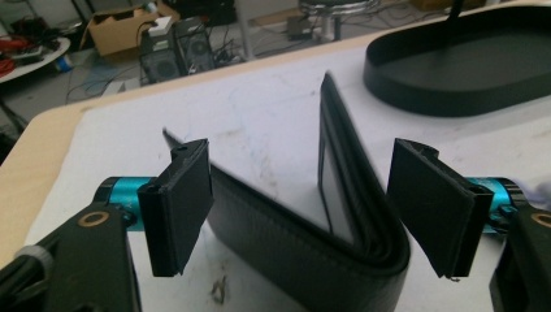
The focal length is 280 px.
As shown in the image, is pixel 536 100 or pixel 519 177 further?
pixel 536 100

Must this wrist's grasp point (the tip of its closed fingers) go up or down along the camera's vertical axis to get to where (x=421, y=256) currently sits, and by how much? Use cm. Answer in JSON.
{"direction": "down", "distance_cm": 5.6}

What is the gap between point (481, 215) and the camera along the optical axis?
0.224 ft

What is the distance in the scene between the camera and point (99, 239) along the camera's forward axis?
5.9 cm

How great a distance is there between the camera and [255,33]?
2.27m

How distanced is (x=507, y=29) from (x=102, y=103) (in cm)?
56.2

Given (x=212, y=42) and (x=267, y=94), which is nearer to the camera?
(x=267, y=94)

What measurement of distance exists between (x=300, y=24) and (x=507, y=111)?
2.16 m

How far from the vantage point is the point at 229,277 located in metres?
0.18

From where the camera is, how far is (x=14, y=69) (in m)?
2.02

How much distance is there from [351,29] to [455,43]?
79.64 inches

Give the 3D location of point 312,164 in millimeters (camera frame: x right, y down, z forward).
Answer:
(32, 7, 244)

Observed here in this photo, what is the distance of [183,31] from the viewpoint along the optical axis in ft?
4.81

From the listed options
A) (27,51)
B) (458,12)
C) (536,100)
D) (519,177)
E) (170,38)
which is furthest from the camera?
(27,51)

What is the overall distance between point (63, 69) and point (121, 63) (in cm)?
46.0

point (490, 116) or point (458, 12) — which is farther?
point (458, 12)

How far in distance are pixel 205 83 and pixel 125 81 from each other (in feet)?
5.95

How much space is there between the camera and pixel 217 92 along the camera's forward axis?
354mm

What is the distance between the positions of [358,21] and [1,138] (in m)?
2.40

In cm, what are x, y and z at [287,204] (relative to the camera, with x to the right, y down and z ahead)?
(0.9, 3.7, 21.5)

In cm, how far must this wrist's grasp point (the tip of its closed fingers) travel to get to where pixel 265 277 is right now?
9.1

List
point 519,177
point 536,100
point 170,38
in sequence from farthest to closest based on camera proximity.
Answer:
1. point 170,38
2. point 536,100
3. point 519,177

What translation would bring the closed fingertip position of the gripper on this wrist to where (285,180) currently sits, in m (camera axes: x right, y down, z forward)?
(-0.002, 0.012, 0.120)

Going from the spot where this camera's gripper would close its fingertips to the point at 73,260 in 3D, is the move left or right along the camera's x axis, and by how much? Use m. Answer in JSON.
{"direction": "left", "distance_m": 0.049}

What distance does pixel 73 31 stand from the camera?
2.31 metres

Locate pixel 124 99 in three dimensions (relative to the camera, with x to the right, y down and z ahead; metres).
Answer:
(-0.201, -0.075, 0.373)

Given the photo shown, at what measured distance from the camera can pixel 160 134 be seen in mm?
303
